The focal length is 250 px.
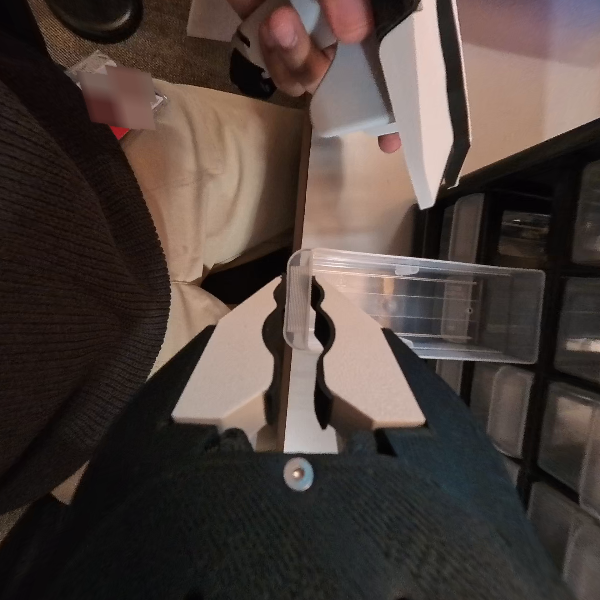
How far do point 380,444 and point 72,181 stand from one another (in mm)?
226

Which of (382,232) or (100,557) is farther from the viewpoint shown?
(382,232)

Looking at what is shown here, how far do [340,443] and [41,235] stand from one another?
0.257 m

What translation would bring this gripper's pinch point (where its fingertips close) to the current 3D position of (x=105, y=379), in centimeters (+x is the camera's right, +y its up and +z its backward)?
(-16.1, -8.0, -5.5)

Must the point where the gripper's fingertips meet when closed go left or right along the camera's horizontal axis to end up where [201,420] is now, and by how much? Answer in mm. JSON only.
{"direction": "left", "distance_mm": 25}

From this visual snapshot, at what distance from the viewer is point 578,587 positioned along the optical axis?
119mm

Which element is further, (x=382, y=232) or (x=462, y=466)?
(x=382, y=232)

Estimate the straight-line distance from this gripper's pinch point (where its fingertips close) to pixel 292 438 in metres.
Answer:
0.166

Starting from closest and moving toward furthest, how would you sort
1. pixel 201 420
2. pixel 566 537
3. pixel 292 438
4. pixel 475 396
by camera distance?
pixel 201 420 < pixel 566 537 < pixel 475 396 < pixel 292 438

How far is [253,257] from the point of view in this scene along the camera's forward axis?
0.383m

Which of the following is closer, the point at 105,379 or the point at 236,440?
the point at 236,440

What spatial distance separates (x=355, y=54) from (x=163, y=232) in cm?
22.4

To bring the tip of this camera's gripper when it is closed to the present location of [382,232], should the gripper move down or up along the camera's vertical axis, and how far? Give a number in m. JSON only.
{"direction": "up", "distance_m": 0.049}

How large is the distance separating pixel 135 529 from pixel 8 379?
180 mm

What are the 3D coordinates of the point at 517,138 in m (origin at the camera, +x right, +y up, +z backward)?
(0.227, 0.168, -0.262)

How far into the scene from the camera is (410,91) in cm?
9.4

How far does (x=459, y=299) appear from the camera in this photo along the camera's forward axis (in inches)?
7.05

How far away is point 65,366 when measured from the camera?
0.175 m

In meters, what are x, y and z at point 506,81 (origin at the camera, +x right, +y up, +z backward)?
(0.206, 0.219, -0.252)

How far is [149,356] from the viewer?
229mm

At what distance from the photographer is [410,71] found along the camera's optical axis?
9.1 centimetres

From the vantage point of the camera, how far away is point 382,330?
9.3 cm

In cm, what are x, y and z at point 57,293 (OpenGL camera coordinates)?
(-15.5, 0.4, -16.1)

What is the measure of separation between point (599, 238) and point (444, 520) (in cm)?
16.7

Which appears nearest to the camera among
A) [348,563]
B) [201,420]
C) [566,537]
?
[348,563]

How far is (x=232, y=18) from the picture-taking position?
58.6cm

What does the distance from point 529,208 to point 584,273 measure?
8.0 centimetres
